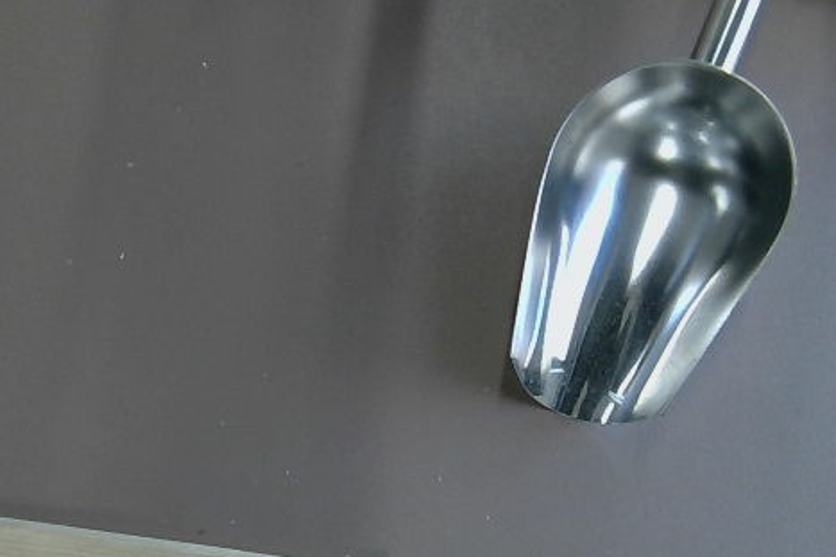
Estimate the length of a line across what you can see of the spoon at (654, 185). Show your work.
Real span: about 9.4 cm
Opposite edges: (558, 138), (771, 244)
Span in pixels = sqrt((771 - 558)^2 + (244 - 138)^2) = 238 px
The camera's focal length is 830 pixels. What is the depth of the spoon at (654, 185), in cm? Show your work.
Depth = focal length * real span / span in pixels = 830 * 9.4 / 238 = 32.8 cm
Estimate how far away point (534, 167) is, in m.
0.37
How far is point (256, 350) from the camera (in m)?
0.37
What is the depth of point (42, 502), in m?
0.37
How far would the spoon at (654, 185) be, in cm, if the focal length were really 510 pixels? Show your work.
Depth = focal length * real span / span in pixels = 510 * 9.4 / 238 = 20.1 cm
